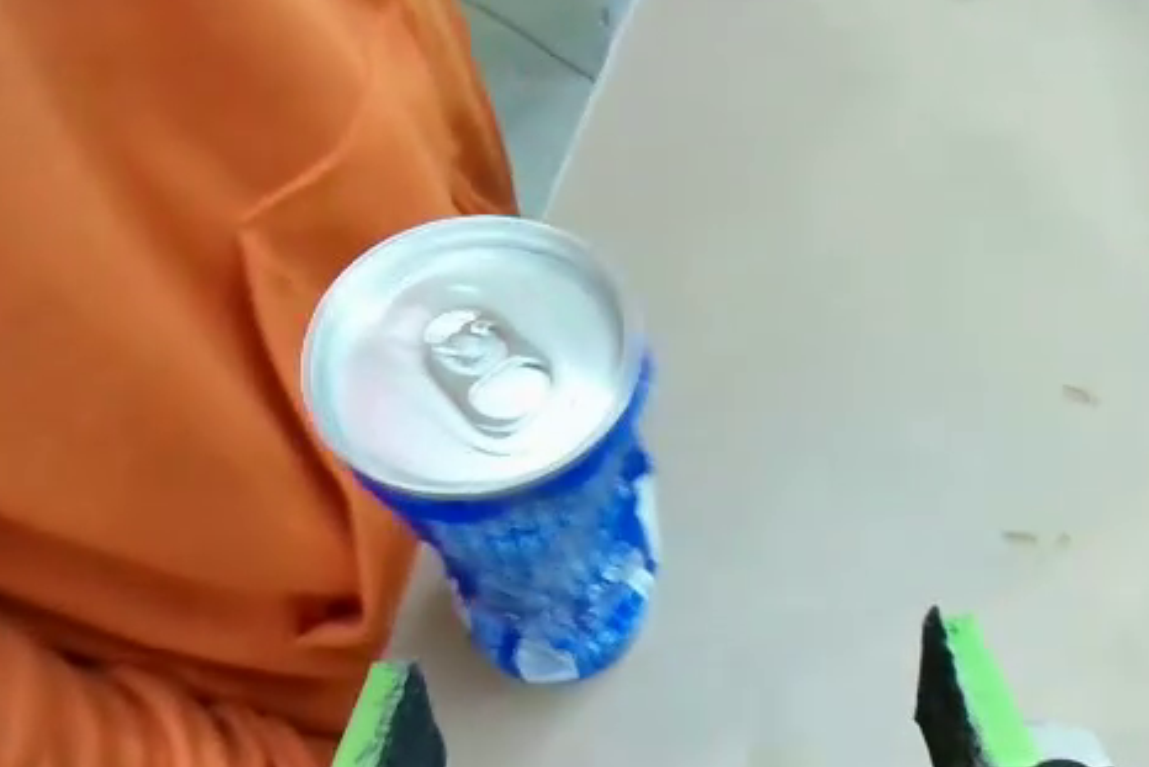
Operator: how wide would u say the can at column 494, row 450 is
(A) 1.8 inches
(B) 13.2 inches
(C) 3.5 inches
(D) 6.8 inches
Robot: A
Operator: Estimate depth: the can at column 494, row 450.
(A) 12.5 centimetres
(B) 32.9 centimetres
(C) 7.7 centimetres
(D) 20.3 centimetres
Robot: A
